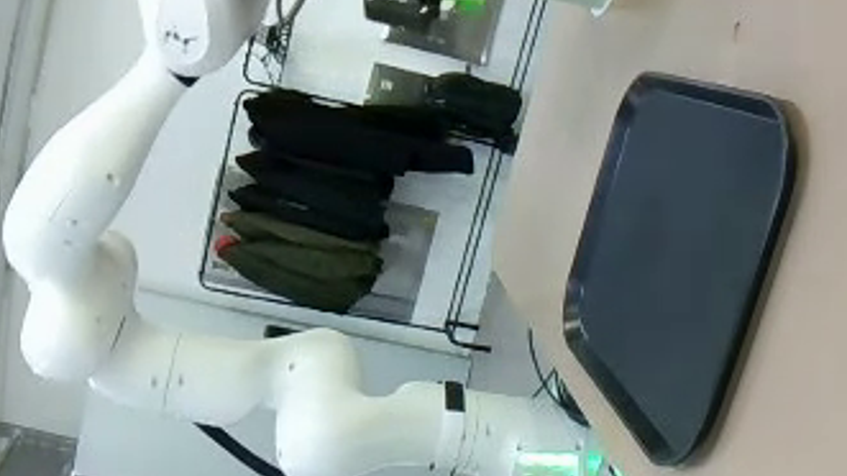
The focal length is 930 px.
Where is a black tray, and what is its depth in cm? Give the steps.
Location: (692, 195)
Opposite edges: (626, 424), (724, 87)
Apparent size = sqrt((724 - 626)^2 + (424 - 87)^2) = 351 px
Physical size: about 26.6 cm
Depth = focal length * physical size / apparent size = 930 * 26.6 / 351 = 70.5 cm
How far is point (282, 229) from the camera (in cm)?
431.0
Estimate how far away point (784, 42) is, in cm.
60.4
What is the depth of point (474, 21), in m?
4.299
